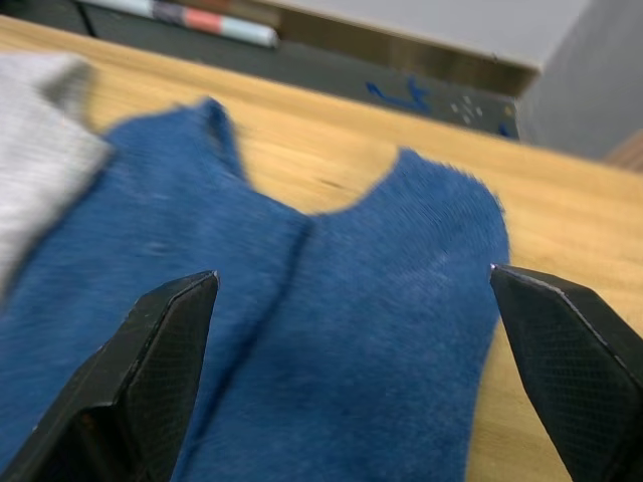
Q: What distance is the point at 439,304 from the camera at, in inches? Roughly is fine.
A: 5 inches
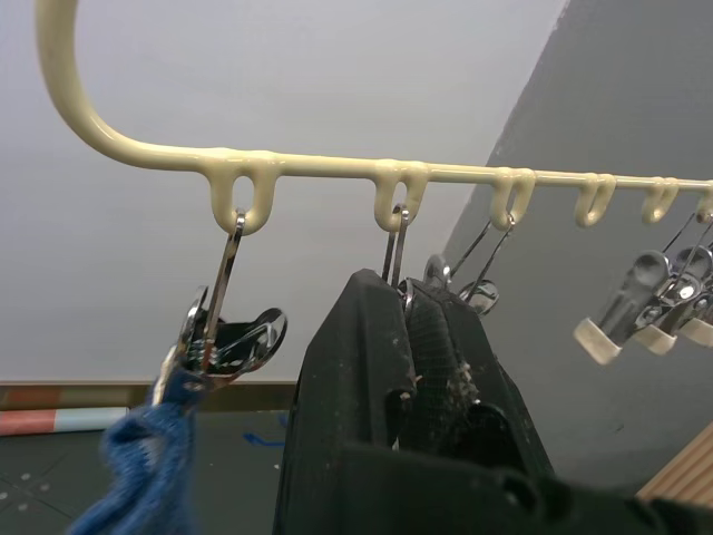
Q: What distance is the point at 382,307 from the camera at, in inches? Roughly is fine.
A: 3 inches
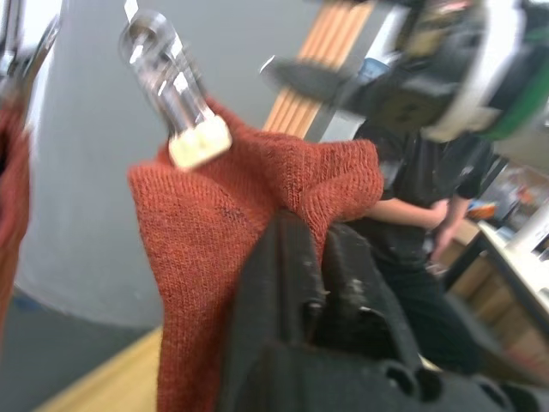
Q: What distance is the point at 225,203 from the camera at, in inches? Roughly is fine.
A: 4 inches
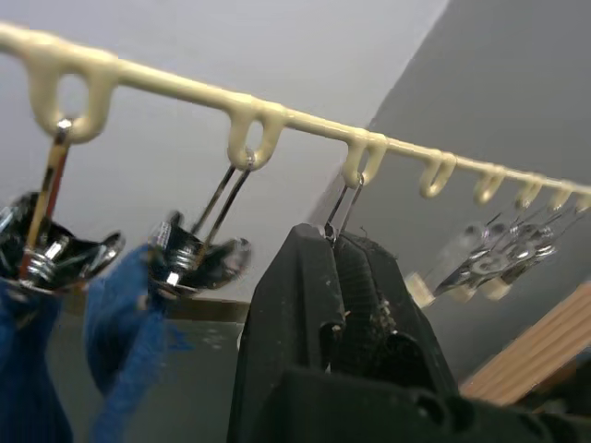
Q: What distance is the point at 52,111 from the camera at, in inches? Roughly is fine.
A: 4 inches
